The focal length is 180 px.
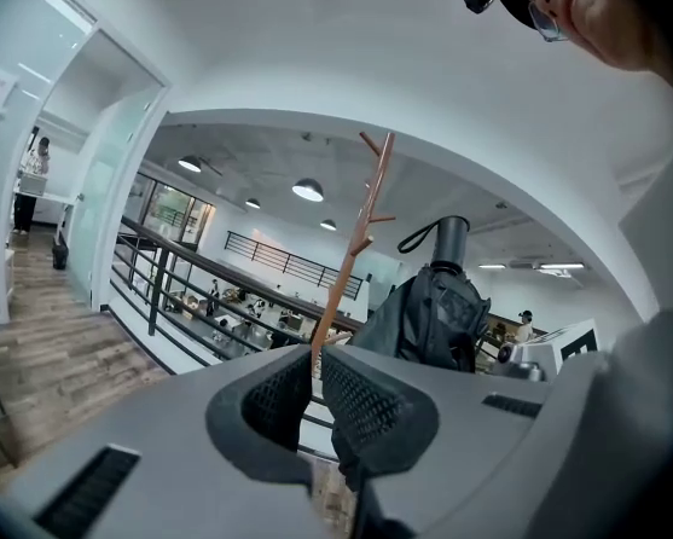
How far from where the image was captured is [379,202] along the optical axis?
4.991 meters

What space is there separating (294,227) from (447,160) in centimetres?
625.8

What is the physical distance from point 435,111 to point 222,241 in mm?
7709

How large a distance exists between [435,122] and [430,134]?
5.58 inches

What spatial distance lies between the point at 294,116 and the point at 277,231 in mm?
6093

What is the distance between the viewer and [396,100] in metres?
1.031

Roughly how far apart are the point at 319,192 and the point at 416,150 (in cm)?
183.2

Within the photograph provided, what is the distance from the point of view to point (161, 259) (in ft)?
4.042

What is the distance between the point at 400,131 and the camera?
103.8cm

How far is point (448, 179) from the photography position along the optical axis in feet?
10.188

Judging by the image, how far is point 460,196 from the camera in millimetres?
3375

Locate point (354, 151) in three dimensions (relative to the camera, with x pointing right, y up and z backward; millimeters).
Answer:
(391, 2253, -3119)

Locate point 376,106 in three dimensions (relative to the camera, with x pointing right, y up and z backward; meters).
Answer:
(0.320, 1.162, -1.034)

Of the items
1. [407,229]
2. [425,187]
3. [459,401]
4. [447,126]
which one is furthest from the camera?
[407,229]

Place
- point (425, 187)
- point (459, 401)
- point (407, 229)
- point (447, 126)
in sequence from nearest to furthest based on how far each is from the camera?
point (459, 401) < point (447, 126) < point (425, 187) < point (407, 229)

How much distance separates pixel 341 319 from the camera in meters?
1.093

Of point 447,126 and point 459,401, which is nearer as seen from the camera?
point 459,401

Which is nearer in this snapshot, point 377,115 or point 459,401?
point 459,401

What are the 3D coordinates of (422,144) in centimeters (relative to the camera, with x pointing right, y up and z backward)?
(62.8, 86.6, -107.9)

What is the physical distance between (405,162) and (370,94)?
8.144 feet

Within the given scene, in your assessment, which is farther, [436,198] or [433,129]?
[436,198]

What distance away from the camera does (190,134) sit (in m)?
2.753

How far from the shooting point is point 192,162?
122.74 inches
